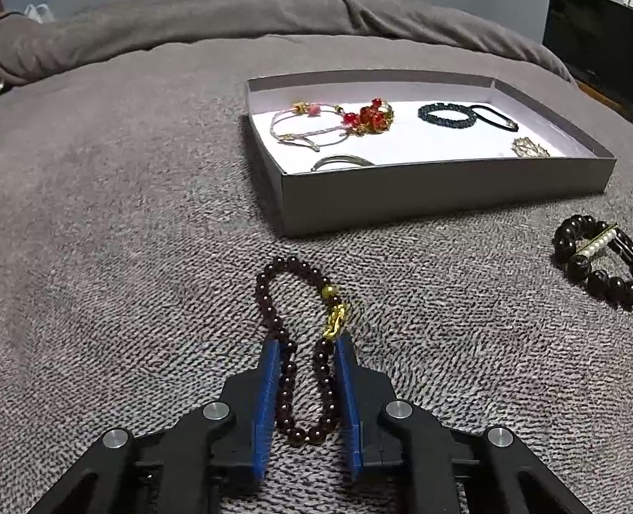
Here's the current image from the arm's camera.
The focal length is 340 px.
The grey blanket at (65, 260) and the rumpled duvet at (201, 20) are 70 cm apart.
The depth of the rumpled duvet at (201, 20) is 59 cm.
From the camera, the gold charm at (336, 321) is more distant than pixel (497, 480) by 8 cm.
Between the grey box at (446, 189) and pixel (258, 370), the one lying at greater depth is the grey box at (446, 189).
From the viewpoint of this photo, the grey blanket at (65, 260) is 15 cm away.
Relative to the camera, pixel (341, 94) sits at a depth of 30 cm.
